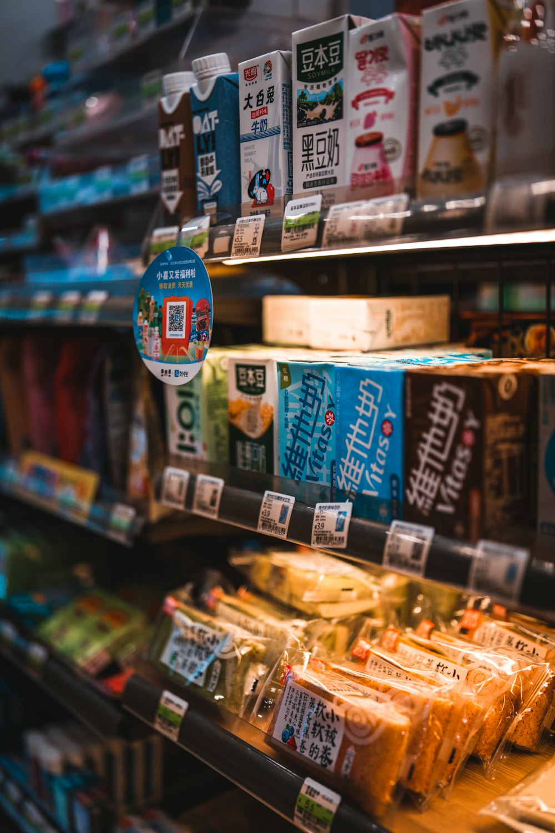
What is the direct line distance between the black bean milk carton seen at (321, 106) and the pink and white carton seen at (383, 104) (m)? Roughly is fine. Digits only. 0.06
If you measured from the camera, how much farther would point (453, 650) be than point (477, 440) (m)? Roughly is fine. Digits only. 0.14
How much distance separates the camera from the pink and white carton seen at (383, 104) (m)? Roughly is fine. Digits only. 0.72
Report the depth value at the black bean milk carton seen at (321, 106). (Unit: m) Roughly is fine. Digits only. 0.76
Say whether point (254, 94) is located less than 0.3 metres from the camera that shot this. no
